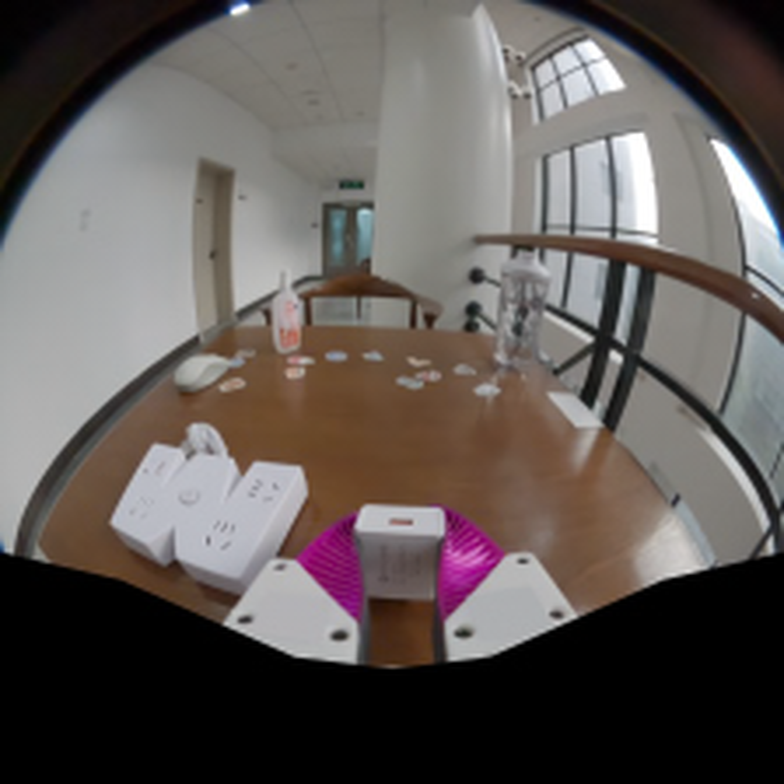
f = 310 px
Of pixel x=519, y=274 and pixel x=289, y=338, pixel x=519, y=274 is higher.
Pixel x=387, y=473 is 0.0 cm above the table.
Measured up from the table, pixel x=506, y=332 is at 6.9 cm.
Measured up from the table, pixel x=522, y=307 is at 11.7 cm.
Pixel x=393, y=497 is 0.0 cm above the table.
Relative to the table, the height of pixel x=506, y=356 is 2.6 cm.
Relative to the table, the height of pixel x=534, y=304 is 12.5 cm.
